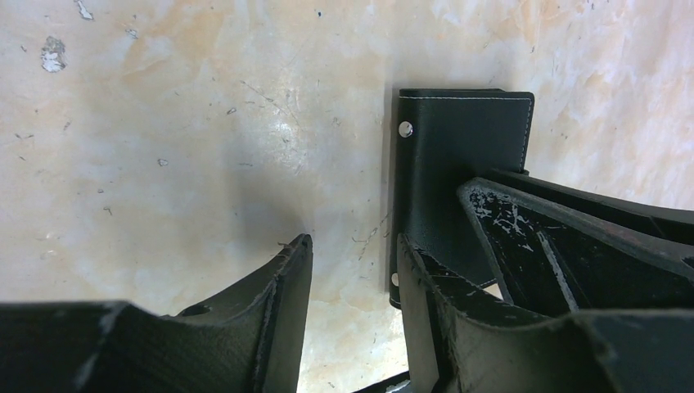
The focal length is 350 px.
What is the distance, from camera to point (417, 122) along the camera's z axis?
0.149 metres

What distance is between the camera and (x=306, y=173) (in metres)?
0.144

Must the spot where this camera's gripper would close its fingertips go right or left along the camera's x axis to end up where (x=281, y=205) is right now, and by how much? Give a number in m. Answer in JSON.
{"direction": "left", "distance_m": 0.029}

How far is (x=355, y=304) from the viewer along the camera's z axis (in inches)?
6.99

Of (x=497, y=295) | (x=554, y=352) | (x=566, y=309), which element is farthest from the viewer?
(x=497, y=295)

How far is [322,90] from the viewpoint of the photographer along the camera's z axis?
0.138m

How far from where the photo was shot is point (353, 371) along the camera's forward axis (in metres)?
0.190

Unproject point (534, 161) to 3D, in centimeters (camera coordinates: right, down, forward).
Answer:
(11.2, -2.1, 21.7)

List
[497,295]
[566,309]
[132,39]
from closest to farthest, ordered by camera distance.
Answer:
[132,39]
[566,309]
[497,295]

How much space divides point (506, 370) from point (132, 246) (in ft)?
0.394

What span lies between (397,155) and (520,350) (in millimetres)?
118

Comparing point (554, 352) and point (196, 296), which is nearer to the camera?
point (554, 352)

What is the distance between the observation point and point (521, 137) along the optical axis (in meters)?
0.178

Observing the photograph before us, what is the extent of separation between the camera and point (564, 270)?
130mm

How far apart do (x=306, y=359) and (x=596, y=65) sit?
9.64 inches

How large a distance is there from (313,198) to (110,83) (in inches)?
3.11

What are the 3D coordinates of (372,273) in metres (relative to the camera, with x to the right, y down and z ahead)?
(0.010, 0.039, 0.177)

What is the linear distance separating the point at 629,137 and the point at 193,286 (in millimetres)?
314

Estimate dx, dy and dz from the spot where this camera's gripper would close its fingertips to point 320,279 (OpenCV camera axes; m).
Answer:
(-0.015, 0.019, 0.013)

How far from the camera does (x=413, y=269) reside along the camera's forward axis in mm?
106

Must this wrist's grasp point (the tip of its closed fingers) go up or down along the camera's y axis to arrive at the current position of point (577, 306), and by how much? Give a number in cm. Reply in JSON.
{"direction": "down", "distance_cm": 2.1}

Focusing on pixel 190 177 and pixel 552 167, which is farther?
pixel 552 167

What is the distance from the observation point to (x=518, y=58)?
186mm

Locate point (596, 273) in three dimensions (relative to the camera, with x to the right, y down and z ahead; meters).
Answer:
(0.084, 0.027, 0.121)

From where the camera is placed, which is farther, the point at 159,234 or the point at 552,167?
the point at 552,167

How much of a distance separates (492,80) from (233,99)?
5.12 inches

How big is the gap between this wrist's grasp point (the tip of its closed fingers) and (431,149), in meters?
0.053
